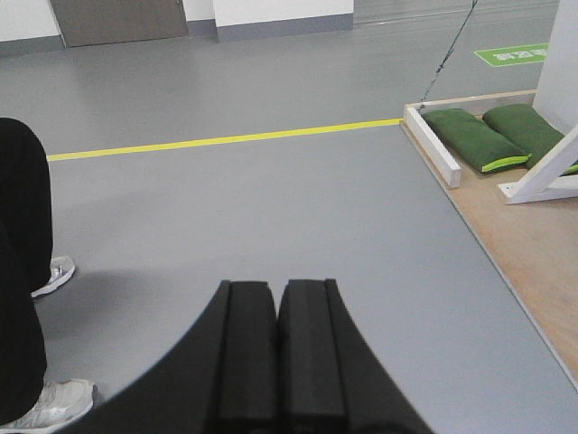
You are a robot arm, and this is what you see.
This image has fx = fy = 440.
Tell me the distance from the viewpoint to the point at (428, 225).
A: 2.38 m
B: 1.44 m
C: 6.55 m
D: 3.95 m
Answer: B
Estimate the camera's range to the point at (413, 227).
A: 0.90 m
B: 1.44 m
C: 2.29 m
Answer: B
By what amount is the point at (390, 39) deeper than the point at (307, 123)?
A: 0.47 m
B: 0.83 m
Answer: B
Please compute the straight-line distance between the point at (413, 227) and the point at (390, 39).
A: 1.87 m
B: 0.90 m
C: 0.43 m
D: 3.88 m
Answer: A
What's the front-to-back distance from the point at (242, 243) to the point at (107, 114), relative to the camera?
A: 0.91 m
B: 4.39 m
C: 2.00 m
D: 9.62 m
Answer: A
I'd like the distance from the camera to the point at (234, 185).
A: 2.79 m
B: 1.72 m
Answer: B
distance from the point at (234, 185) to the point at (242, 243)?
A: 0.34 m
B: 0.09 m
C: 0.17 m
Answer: A
